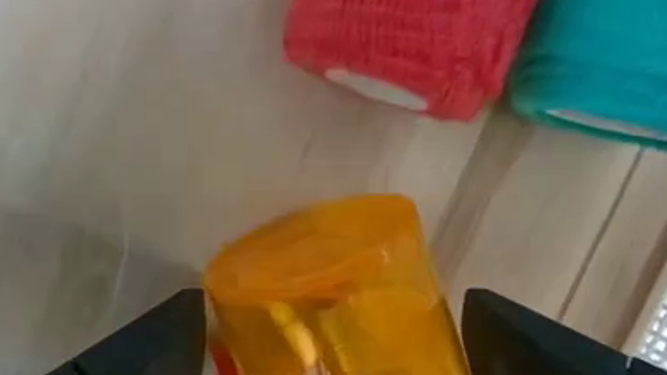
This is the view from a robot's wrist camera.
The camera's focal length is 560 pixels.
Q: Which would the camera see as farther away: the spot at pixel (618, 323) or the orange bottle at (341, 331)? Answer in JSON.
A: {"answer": "spot at pixel (618, 323)"}
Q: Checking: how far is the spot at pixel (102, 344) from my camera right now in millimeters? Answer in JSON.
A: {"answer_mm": 76}
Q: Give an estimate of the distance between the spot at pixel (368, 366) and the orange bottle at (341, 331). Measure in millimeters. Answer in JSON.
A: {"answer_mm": 8}
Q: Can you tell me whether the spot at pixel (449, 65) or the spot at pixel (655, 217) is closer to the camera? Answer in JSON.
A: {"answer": "spot at pixel (449, 65)"}
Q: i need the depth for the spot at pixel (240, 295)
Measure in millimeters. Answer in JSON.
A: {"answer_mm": 94}
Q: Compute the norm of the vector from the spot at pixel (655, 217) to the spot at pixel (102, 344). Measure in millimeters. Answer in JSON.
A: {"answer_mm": 137}
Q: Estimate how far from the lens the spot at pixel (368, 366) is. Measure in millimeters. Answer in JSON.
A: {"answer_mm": 93}
